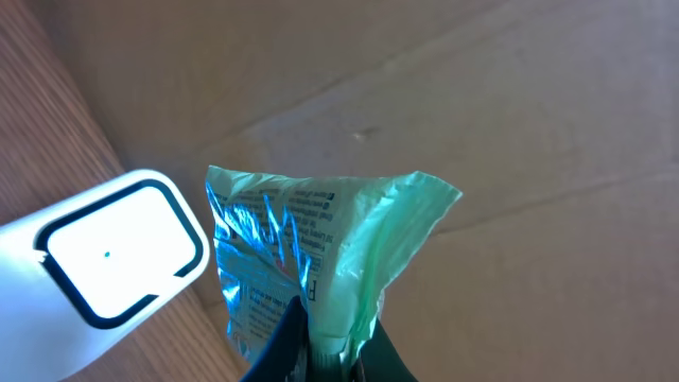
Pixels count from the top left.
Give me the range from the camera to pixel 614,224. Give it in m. 0.249
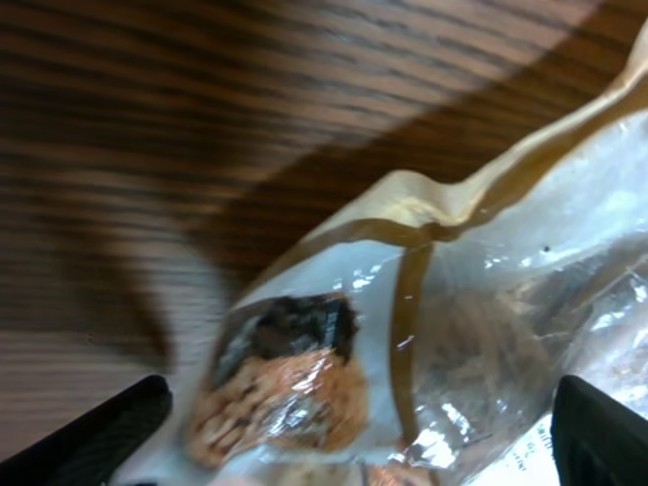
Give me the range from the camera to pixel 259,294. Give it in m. 0.086
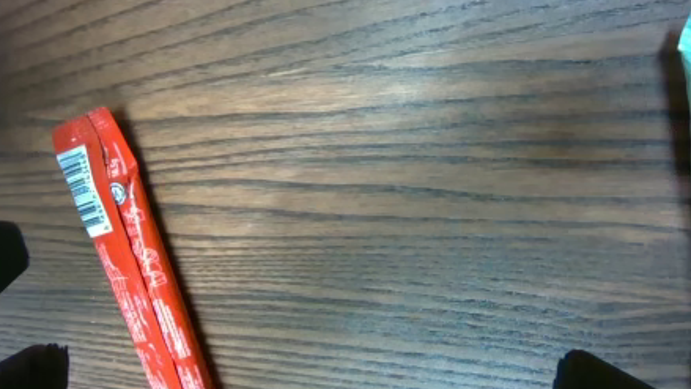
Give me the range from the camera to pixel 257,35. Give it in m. 0.155
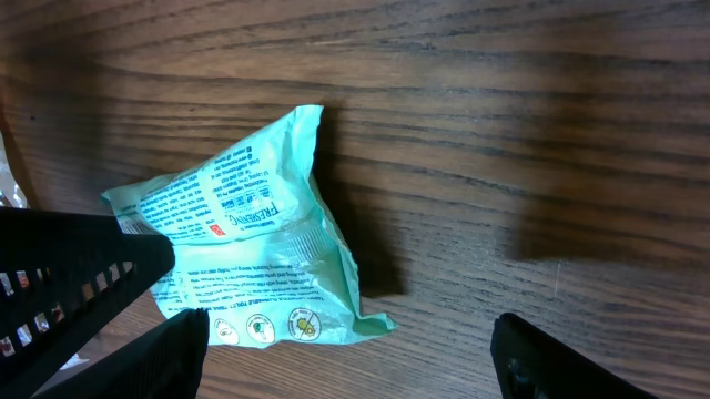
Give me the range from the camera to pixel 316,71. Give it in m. 0.112
